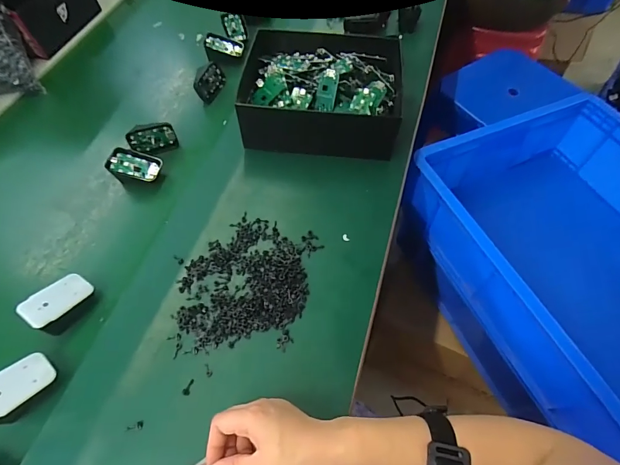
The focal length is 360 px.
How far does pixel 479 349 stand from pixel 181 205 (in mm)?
573

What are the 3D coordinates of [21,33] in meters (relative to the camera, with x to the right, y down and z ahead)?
(-0.491, -0.338, 0.620)

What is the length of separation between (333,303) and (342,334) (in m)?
0.039

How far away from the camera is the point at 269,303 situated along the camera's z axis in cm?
43.5

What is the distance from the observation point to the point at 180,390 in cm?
39.3

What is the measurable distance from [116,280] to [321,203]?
0.942 feet

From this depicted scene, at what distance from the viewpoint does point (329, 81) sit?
0.549m

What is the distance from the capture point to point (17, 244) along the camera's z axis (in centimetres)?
59.8

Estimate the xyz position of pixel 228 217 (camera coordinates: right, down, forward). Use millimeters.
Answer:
(-113, -21, 503)

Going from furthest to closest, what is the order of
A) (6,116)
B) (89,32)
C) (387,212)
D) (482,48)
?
(482,48) → (89,32) → (6,116) → (387,212)

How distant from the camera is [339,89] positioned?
0.558 m

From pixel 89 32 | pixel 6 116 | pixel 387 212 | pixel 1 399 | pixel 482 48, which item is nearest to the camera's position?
pixel 1 399

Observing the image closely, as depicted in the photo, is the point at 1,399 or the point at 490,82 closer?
the point at 1,399

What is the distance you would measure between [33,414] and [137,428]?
11.0cm

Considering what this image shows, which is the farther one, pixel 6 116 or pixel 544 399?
pixel 6 116

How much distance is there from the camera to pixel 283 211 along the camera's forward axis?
20.01 inches

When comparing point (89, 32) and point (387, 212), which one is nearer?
point (387, 212)

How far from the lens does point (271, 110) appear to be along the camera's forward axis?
52.5 centimetres

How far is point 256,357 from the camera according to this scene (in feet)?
1.356

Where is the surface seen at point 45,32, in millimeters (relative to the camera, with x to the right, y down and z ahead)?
(-471, -356, 649)

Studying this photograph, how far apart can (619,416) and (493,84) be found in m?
0.740

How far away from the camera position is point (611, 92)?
1.328 meters

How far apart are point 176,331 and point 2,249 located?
0.385 meters
